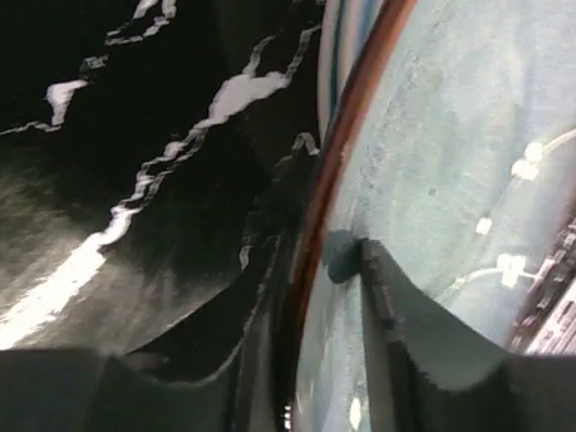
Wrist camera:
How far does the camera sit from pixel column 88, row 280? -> 16.9 centimeters.
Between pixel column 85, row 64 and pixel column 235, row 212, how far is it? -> 7.0 centimeters.
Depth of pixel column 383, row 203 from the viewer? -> 16.1 centimeters.
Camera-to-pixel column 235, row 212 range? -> 19.3 centimeters.
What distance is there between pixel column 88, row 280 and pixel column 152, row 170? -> 3.6 centimeters.
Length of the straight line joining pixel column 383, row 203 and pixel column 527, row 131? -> 9.8 centimeters.
